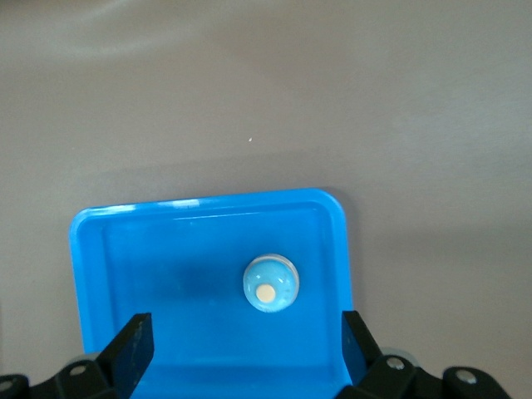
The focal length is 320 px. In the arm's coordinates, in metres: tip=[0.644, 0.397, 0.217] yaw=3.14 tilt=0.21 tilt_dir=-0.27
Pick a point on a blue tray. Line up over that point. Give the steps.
Blue tray: pixel (170, 259)
Spot straight below the gripper: (293, 240)
Error right in the image ≈ -0.154 m
Error up in the image ≈ -0.027 m
Image right, in the arm's axes = (cos(yaw), sin(yaw)) = (cos(3.14), sin(3.14)) = (-1.000, 0.002)
Image up, in the arm's axes = (-sin(yaw), cos(yaw)) = (-0.002, -1.000)
Move = error right × image right + error up × image up = -0.154 × (-1.000, 0.002) + (-0.027) × (-0.002, -1.000) = (0.154, 0.027) m
New position = tip + move = (0.644, 0.397) + (0.154, 0.027) = (0.798, 0.424) m
Distance to move = √(0.154² + 0.027²) = 0.156 m
Lined up to begin with (within 0.02 m)? 0.156 ≥ 0.02, so no
